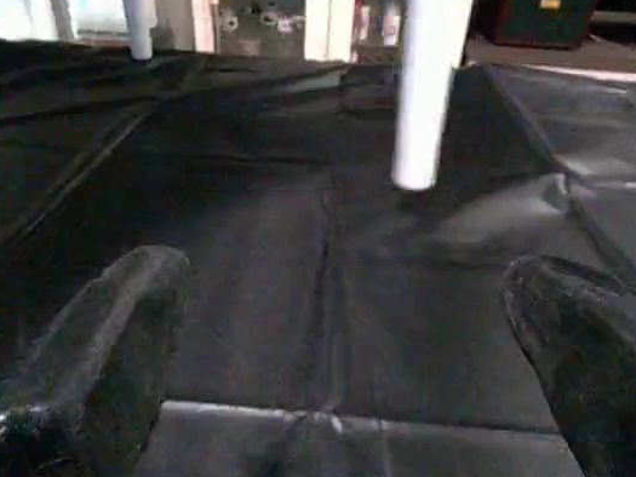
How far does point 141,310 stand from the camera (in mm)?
73

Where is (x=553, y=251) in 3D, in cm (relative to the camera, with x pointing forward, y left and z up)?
(32.1, -15.9, -0.9)

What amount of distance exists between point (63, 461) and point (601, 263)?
33.8 cm

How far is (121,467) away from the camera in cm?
6.7

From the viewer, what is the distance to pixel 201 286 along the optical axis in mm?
277

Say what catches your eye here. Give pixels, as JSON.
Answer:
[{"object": "leg", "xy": [433, 61]}]

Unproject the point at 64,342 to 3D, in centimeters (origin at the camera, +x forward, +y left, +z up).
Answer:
(6.3, 3.3, -1.4)

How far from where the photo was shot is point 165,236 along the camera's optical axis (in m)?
0.311

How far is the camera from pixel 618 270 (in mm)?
307

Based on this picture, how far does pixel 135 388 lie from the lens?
70mm

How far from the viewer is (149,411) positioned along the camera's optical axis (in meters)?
0.076

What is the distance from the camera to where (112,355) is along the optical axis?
0.208 ft
